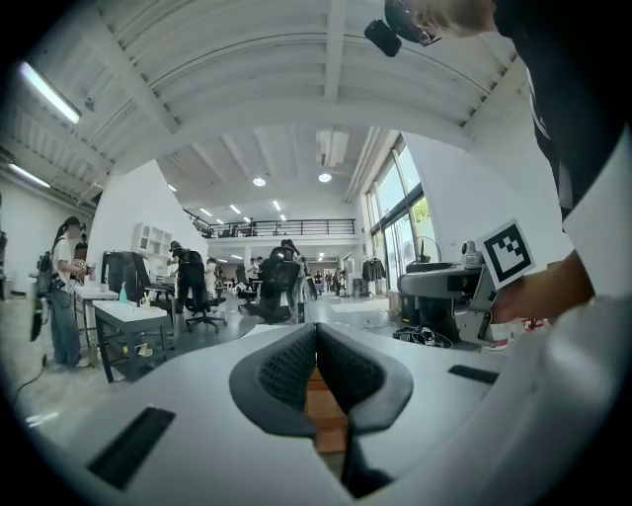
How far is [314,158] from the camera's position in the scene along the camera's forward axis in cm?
609.4

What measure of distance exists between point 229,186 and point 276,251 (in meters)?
7.765

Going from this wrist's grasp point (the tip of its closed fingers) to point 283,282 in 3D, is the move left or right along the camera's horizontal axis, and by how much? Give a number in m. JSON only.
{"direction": "left", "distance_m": 0.387}

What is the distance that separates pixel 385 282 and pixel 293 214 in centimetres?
554.8

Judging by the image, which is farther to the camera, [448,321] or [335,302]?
[335,302]

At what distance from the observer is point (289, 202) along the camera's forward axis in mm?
7658

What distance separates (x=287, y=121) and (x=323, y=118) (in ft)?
1.283

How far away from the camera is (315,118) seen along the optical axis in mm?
1317

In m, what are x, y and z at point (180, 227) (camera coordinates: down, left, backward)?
(-0.756, 4.266, -3.772)

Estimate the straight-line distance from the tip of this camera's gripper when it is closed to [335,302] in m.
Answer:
5.119

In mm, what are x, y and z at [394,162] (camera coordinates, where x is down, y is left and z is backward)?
(-2978, -2645, -4234)

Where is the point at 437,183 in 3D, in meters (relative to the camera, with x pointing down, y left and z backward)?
(-1.306, -2.340, -2.243)

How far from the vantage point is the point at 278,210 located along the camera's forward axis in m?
7.882

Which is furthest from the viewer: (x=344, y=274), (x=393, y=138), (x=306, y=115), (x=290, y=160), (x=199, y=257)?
(x=344, y=274)

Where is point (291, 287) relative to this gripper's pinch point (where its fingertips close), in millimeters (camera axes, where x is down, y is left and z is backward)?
(397, 304, -1748)

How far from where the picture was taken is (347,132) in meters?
4.372

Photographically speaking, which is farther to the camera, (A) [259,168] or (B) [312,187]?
(B) [312,187]

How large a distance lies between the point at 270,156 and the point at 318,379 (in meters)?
7.531

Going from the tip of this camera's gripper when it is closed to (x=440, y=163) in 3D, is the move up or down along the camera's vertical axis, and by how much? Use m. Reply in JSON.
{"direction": "up", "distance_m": 1.687}

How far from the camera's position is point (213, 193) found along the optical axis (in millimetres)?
7061

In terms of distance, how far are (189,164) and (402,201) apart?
911.9cm

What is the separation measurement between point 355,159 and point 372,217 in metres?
2.718

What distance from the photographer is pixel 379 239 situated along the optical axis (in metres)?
5.924

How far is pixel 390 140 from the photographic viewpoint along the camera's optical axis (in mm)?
3859

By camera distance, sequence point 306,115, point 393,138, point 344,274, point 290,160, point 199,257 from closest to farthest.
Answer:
point 306,115 → point 199,257 → point 393,138 → point 290,160 → point 344,274

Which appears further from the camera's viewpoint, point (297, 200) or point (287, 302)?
point (297, 200)

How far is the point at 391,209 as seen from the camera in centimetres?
462.3
